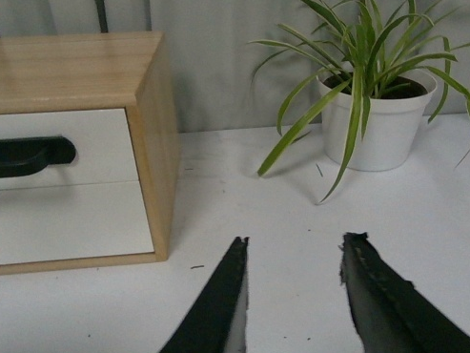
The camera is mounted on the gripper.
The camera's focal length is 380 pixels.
(1) Is the black handle seen at (15, 156) inside 22 centimeters of the manipulator's finger tips? Yes or no?
Solution: No.
